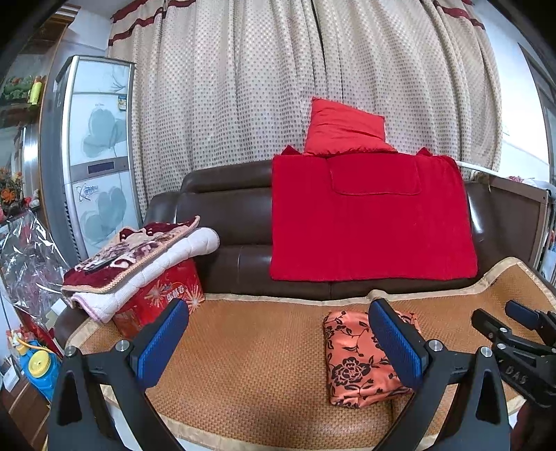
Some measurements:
(1) Say which is nearer to the lens: the garment located at x=354, y=361 or the spot at pixel x=459, y=216.
Solution: garment located at x=354, y=361
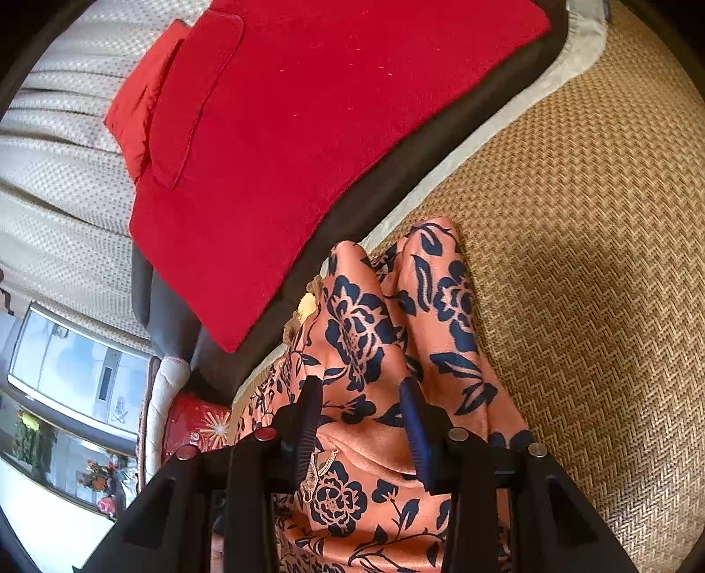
(2) Say which is nearer to the lens: the spot at pixel x=532, y=333 or the spot at pixel x=491, y=306.
Solution: spot at pixel x=532, y=333
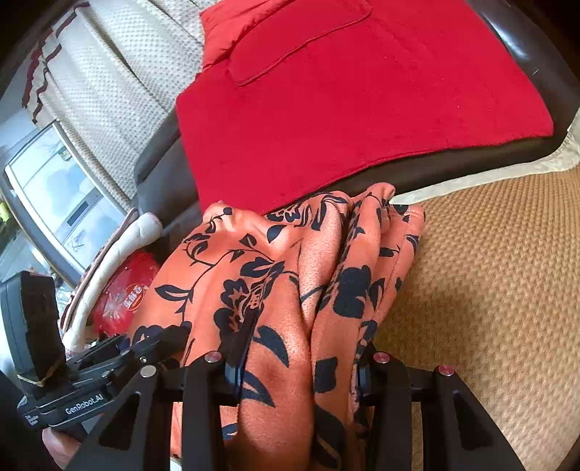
(3) Say which is nearer to the lens: the spot at pixel x=111, y=217 or the red tin located at x=123, y=293.
Solution: red tin located at x=123, y=293
